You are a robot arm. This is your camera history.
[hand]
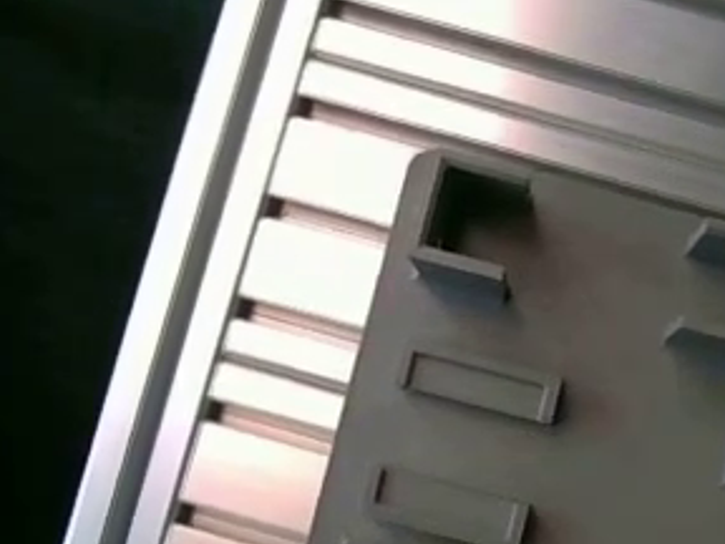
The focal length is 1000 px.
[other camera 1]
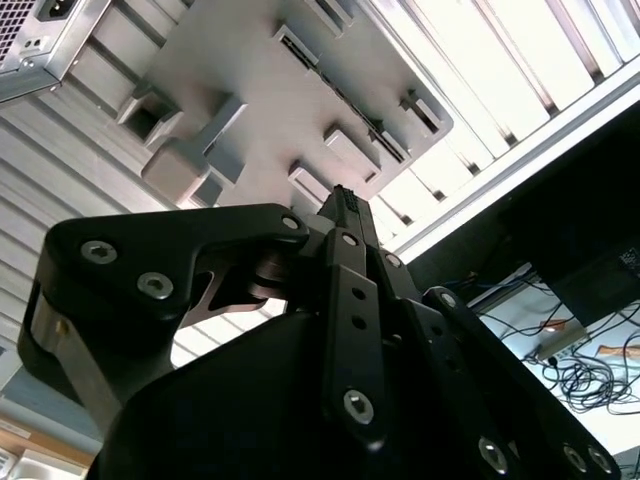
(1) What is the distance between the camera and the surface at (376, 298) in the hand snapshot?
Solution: Its depth is about 37.4 cm.
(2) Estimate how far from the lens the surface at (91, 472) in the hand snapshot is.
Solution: Its depth is about 38.6 cm.
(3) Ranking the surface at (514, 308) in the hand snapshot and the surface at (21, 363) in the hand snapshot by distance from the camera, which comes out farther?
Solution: The surface at (21, 363) in the hand snapshot is farther.
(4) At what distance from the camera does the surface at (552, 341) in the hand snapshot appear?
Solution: Somewhere near 36.0 cm.
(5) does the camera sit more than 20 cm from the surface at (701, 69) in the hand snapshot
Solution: yep
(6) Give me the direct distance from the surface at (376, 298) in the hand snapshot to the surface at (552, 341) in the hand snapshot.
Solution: My estimate is 6.7 cm.
